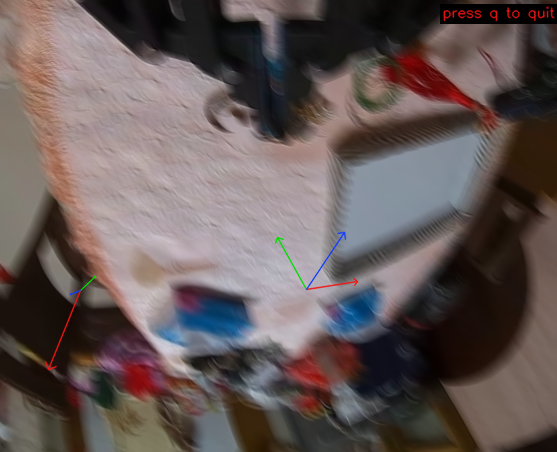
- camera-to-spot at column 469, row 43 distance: 0.202 m
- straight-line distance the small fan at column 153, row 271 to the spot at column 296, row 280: 0.227 m
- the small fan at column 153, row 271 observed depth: 0.295 m
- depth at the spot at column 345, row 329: 0.517 m
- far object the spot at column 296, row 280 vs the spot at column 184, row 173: The spot at column 296, row 280
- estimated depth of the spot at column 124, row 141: 0.182 m
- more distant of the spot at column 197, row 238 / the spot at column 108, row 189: The spot at column 197, row 238
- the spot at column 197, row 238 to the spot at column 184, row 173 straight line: 0.089 m
